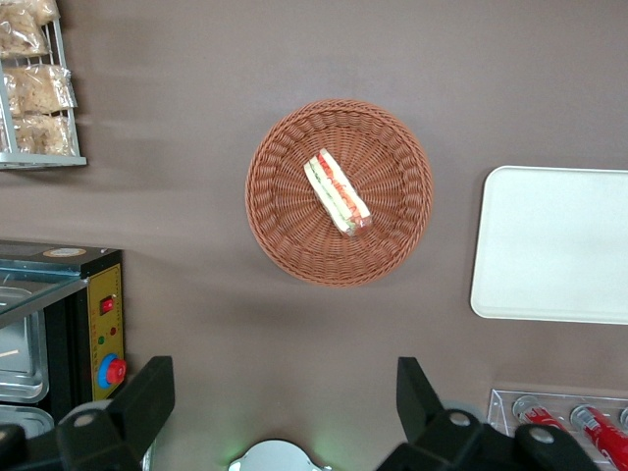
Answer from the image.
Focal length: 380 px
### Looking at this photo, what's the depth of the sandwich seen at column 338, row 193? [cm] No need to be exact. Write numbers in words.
Fifty-five centimetres.

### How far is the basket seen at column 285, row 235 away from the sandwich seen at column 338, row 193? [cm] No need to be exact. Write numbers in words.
Fourteen centimetres.

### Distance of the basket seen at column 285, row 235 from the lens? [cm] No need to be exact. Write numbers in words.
Sixty-five centimetres.

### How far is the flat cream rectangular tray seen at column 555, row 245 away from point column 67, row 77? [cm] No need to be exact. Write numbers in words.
Eighty-six centimetres.

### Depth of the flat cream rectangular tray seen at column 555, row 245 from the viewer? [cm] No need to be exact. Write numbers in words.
Sixty-five centimetres.

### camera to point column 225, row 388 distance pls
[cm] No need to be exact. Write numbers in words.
Seventy-three centimetres.

